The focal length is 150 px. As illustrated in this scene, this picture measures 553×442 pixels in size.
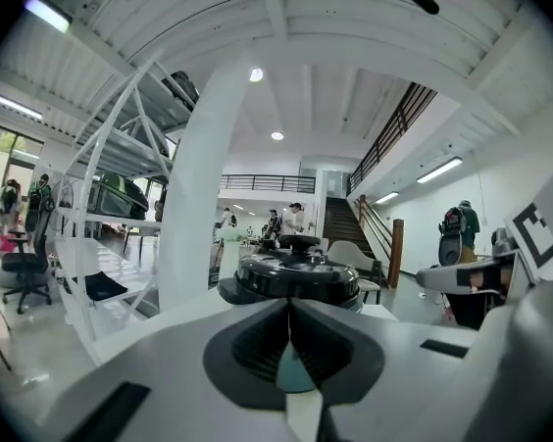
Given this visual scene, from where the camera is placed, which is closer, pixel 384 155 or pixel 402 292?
pixel 402 292

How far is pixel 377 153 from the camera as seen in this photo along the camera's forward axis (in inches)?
135.43

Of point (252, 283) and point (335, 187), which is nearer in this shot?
point (252, 283)

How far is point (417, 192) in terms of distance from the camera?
2.934 meters

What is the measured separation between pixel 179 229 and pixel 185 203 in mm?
147

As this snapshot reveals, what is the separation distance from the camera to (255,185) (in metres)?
6.836

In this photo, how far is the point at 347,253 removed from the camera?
4.348 ft

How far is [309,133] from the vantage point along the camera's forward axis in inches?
254.53

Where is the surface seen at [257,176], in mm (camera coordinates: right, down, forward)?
(-902, -2071, 6813)

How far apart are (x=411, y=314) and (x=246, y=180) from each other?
23.166 feet

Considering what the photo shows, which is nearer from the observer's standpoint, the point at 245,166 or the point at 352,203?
the point at 352,203

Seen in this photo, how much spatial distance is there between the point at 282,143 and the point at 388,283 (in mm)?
6857

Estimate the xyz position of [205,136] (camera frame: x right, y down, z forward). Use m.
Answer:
(-0.442, -0.522, 0.813)

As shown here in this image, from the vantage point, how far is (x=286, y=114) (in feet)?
17.797

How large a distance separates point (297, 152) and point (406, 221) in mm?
5288

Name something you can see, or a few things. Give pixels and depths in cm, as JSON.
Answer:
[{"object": "pressure cooker", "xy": [288, 281], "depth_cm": 16.5}]

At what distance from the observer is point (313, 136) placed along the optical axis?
6.431m

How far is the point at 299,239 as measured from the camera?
0.922 ft
